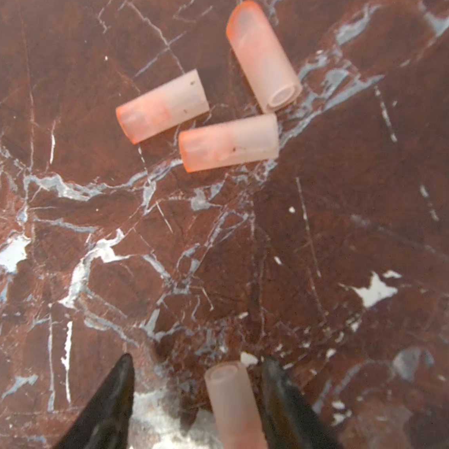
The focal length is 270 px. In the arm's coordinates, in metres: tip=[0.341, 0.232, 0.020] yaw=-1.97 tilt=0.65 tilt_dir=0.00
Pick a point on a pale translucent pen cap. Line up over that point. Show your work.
Pale translucent pen cap: pixel (176, 102)
Going straight down, the gripper lands at: (198, 355)
Gap right in the image ≈ -0.005 m
Gap up in the image ≈ 0.092 m
Image right, in the arm's axes = (cos(yaw), sin(yaw)) = (cos(-1.97), sin(-1.97)) = (-0.389, -0.921)
Image up, in the arm's axes = (-sin(yaw), cos(yaw)) = (0.921, -0.389)
Move = gap right * image right + gap up * image up = -0.005 * (-0.389, -0.921) + 0.092 * (0.921, -0.389) = (0.087, -0.031) m
Target = tip + move = (0.341, 0.232) + (0.087, -0.031) = (0.428, 0.201) m
Length of the move = sqrt(0.087^2 + (-0.031)^2) = 0.092 m
Lined up to begin with (within 0.02 m)? 0.092 >= 0.02, so no
